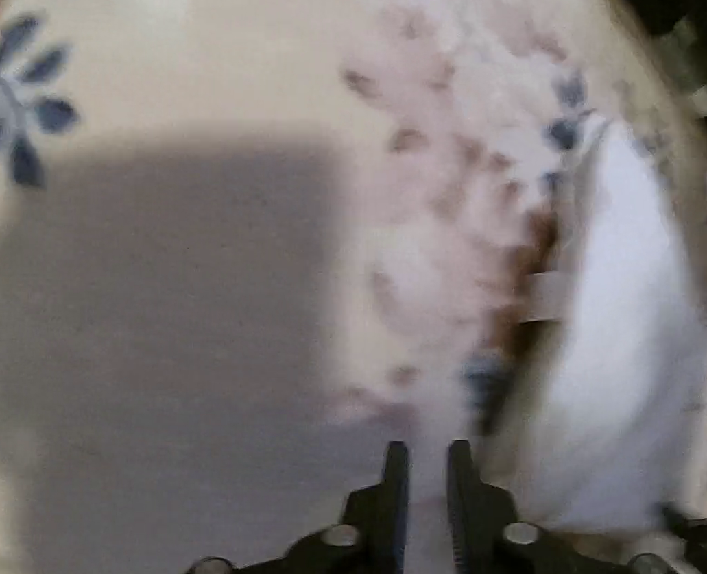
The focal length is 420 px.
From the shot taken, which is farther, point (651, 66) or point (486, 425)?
point (651, 66)

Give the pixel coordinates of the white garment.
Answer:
[618,329]

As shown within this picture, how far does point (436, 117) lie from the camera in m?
0.17

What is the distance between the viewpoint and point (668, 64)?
27.4 cm

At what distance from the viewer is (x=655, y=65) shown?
0.29 m

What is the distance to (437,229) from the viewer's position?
16.1cm

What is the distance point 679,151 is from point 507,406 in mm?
382

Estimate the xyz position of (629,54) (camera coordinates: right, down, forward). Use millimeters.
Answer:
(237, -228, 283)

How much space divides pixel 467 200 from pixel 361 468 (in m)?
0.12

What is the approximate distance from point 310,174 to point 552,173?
0.13m

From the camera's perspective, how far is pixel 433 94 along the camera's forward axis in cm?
16.6

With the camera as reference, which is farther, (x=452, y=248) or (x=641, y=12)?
(x=641, y=12)

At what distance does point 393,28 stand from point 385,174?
7.1 cm

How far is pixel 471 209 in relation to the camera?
170mm

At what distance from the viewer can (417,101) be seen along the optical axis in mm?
161

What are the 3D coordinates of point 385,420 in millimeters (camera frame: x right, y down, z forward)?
(11, 48, 147)

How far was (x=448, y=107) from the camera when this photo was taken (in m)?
0.17
